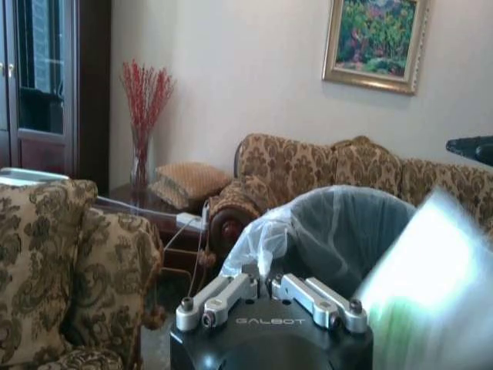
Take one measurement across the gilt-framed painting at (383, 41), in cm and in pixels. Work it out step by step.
Actual size ≈ 79.3 cm
Edges: (329, 33), (422, 47)
Size in the image = √((422 - 329)² + (47 - 33)²) = 94 px
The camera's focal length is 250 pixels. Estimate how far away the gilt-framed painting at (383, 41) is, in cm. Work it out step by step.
Distance from the camera = focal length × actual size / size in the image = 250 × 79.3 / 94 = 210.9 cm
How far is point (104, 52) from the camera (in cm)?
201.0
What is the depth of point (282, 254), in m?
0.211
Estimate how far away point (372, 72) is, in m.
2.158
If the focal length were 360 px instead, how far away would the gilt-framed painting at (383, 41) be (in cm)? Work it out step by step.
Distance from the camera = focal length × actual size / size in the image = 360 × 79.3 / 94 = 303.7 cm
